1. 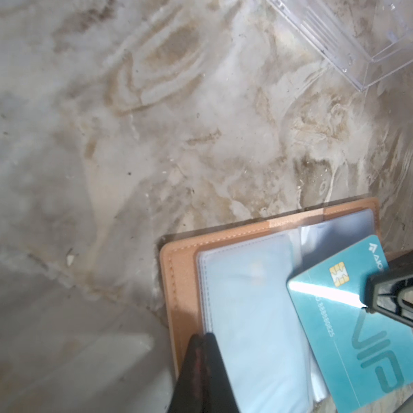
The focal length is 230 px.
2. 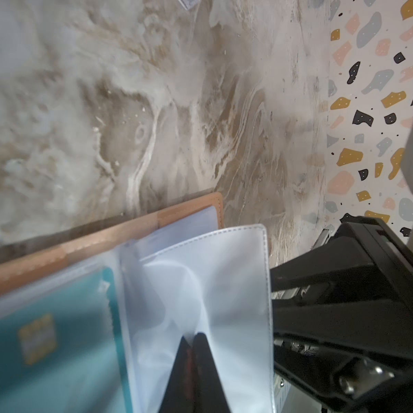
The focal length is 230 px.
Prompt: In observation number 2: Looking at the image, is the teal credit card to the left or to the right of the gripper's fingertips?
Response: Left

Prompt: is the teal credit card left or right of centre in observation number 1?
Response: Right

